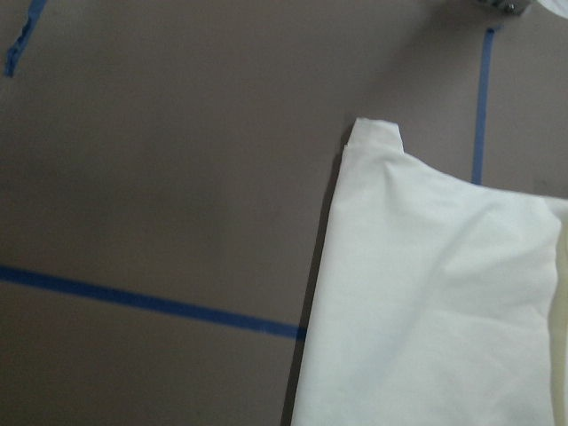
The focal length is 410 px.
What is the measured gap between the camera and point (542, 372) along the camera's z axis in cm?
33.9

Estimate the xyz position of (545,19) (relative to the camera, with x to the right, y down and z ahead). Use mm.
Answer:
(287, -216, 450)

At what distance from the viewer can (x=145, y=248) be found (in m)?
0.30

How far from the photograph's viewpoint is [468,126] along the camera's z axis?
0.39 meters

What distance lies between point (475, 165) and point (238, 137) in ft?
0.72

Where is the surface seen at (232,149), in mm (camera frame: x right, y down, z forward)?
(-41, -53, 330)

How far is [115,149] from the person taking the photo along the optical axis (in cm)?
30.9

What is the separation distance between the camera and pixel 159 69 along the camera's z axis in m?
0.33

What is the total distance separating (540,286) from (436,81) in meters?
0.21

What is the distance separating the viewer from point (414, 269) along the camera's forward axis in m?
0.34

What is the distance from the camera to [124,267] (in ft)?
0.95

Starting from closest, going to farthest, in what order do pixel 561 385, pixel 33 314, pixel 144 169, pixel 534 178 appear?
1. pixel 33 314
2. pixel 144 169
3. pixel 561 385
4. pixel 534 178

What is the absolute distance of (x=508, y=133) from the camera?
0.40 metres

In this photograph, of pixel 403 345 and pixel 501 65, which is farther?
pixel 501 65

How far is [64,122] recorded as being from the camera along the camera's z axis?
0.31m

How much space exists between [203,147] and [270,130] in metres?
0.06

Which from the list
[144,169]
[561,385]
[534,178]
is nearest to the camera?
[144,169]

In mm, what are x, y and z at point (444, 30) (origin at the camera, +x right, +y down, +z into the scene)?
(160, -185, 412)

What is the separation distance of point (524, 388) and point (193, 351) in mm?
264

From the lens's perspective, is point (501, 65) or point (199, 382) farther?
point (501, 65)

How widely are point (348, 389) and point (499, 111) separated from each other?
299 millimetres

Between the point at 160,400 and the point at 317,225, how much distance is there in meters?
0.17
